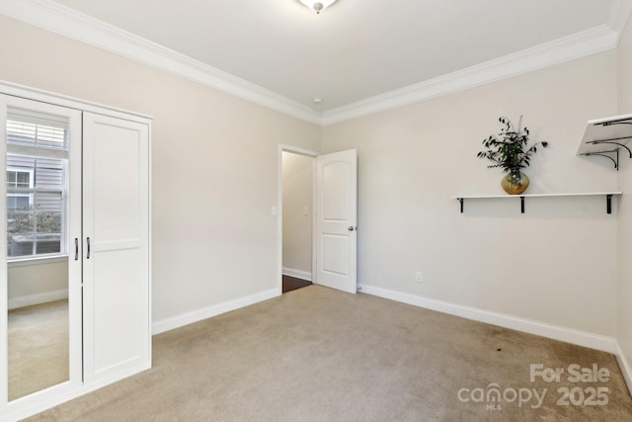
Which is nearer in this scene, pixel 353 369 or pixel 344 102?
pixel 353 369

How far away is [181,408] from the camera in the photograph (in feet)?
5.70

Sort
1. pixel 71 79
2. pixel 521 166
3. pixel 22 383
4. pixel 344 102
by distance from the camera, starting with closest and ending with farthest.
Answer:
pixel 22 383 → pixel 71 79 → pixel 521 166 → pixel 344 102

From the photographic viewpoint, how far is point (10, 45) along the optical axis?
2025mm

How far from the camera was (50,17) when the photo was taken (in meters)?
2.16

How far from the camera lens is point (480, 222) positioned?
10.1ft

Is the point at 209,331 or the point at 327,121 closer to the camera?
the point at 209,331

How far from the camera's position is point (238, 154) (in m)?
3.45

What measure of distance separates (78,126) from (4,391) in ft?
5.17

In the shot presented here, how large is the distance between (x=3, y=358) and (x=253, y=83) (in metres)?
3.15

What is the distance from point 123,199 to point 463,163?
3251mm

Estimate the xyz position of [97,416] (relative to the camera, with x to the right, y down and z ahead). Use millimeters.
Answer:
(-1266, 1188, 1663)

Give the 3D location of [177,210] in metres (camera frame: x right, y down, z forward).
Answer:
(-1.40, -0.01, 2.90)

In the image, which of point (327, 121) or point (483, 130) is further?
point (327, 121)

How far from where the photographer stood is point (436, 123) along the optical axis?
340cm

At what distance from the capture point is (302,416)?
1.68m

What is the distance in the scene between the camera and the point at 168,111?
9.30 ft

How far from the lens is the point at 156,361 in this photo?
7.40 ft

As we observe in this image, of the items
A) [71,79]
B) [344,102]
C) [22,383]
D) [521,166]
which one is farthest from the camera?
[344,102]

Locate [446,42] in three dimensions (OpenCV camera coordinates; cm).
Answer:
(119, -153, 262)

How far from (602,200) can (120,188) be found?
3841mm

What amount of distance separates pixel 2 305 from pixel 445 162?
3836mm

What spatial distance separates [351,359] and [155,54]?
3235mm
